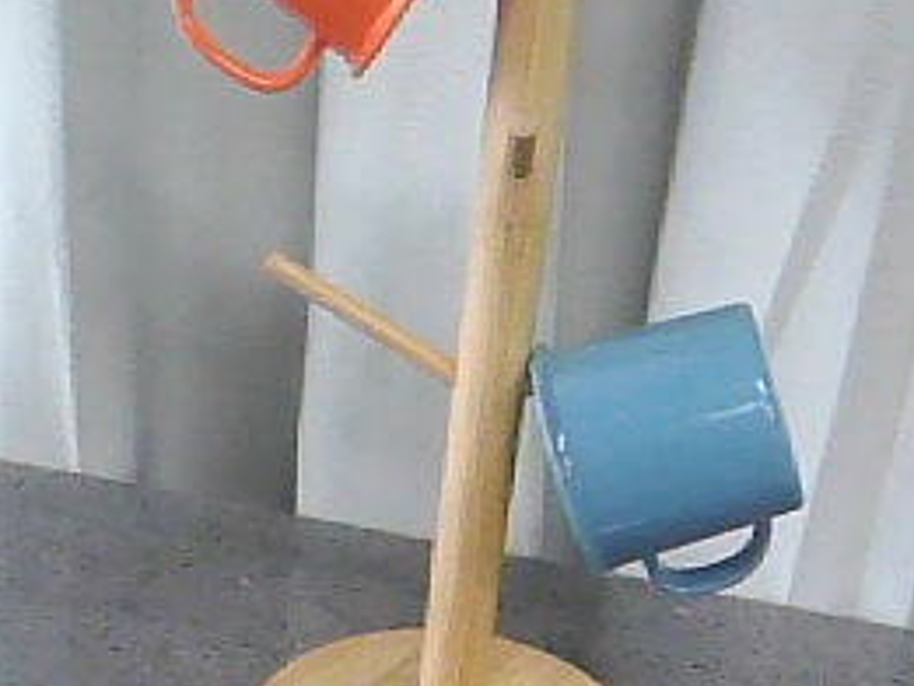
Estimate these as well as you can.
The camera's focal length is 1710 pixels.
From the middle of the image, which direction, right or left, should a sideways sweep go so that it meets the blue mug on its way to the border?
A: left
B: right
B

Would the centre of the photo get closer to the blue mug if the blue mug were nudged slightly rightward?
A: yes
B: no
B

